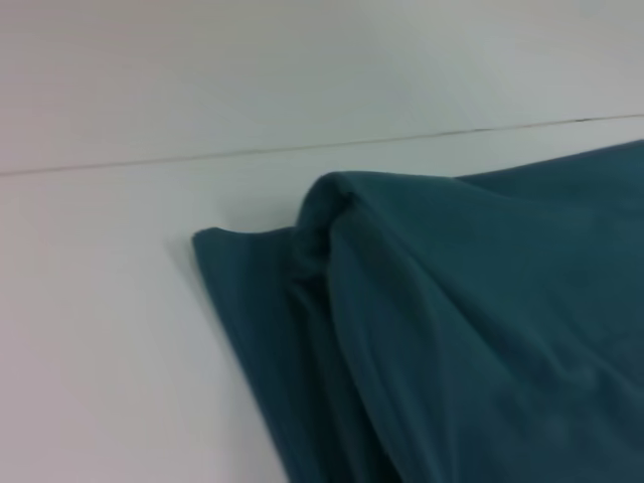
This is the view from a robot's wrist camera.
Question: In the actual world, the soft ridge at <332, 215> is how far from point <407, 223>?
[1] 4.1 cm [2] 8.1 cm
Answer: [1] 4.1 cm

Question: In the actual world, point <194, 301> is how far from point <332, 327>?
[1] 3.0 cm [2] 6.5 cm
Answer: [2] 6.5 cm

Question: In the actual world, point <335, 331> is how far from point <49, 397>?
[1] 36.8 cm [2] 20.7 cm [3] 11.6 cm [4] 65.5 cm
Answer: [3] 11.6 cm

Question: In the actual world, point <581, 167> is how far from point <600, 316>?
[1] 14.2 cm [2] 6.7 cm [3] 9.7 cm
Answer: [1] 14.2 cm

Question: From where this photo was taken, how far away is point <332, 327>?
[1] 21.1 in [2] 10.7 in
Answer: [2] 10.7 in

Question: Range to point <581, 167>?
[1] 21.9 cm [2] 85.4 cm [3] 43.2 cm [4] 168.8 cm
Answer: [3] 43.2 cm

